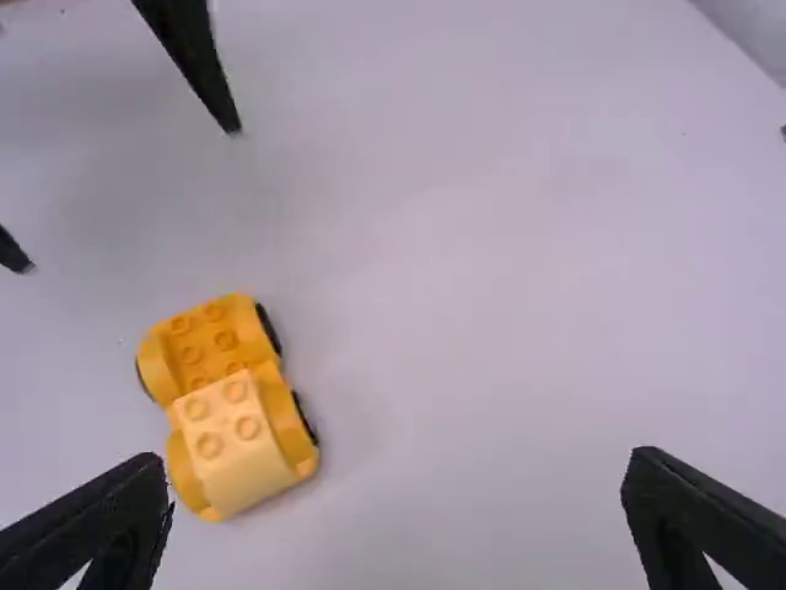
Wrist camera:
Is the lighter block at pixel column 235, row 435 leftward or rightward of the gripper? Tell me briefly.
left
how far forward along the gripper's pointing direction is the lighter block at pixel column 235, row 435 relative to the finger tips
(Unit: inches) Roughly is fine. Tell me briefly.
Approx. 3 inches.
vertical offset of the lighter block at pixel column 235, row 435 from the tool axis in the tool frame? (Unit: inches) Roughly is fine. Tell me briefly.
The gripper should go 2 inches down.
